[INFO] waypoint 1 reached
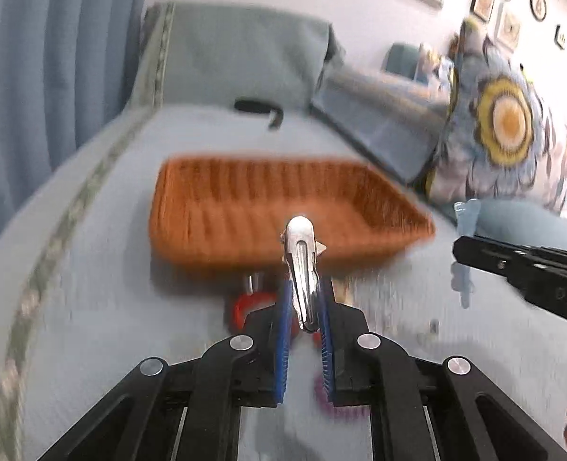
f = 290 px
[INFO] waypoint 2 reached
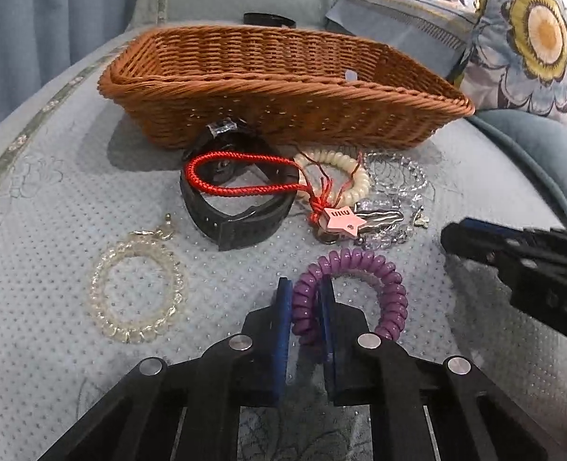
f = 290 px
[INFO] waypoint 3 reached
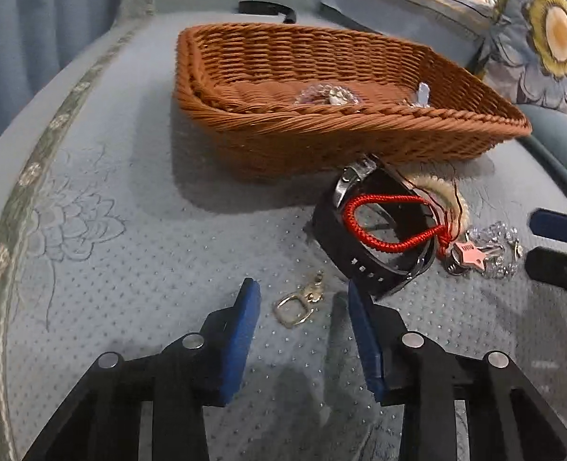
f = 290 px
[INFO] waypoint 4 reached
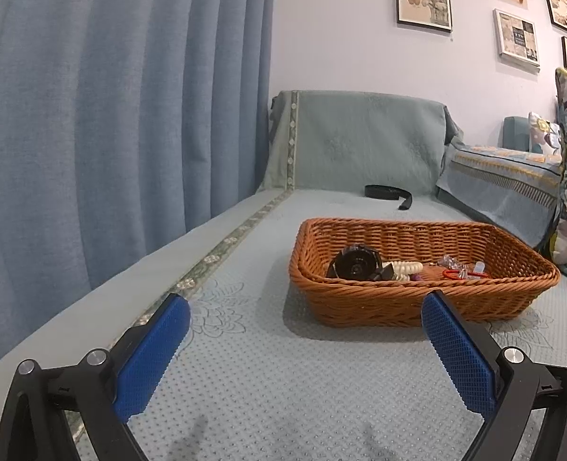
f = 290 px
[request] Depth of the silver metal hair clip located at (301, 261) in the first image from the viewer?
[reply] I'd estimate 0.136 m.
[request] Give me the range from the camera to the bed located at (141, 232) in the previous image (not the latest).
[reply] I'd estimate 0.145 m.
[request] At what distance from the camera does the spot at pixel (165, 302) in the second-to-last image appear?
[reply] Depth: 0.123 m.
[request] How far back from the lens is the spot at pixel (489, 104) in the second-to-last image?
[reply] Roughly 0.219 m.
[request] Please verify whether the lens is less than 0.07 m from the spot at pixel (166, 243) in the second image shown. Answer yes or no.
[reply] no
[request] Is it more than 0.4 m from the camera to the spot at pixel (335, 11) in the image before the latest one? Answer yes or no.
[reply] yes
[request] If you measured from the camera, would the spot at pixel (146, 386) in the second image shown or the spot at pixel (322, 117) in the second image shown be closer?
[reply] The spot at pixel (146, 386) in the second image shown is in front.
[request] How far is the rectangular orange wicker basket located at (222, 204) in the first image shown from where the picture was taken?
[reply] 0.374 m, roughly.
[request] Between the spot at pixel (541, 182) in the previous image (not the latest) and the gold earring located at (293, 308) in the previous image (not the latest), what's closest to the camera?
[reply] Looks like the gold earring located at (293, 308) in the previous image (not the latest).
